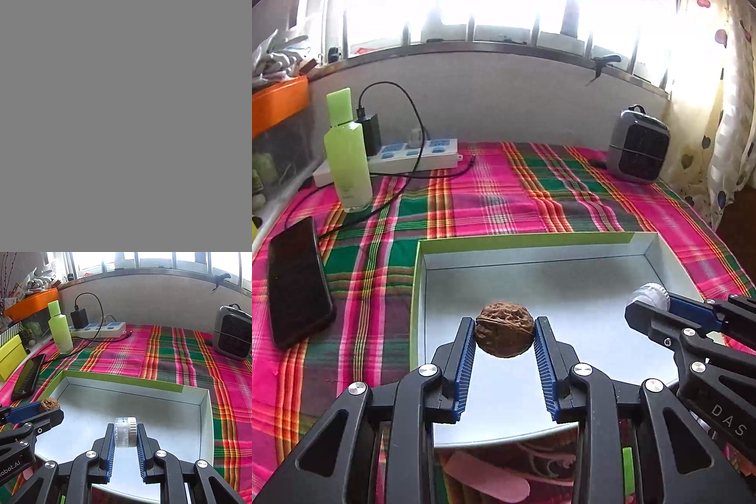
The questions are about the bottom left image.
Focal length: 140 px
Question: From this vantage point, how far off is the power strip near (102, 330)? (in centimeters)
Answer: 36.3 centimeters

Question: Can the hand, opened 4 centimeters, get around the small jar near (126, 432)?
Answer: yes

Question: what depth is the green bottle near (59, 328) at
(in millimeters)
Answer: 288 millimeters

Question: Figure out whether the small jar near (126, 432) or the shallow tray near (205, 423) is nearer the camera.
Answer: the small jar

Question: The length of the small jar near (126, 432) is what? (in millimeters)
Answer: 26 millimeters

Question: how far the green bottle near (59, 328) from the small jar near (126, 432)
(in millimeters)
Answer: 316 millimeters

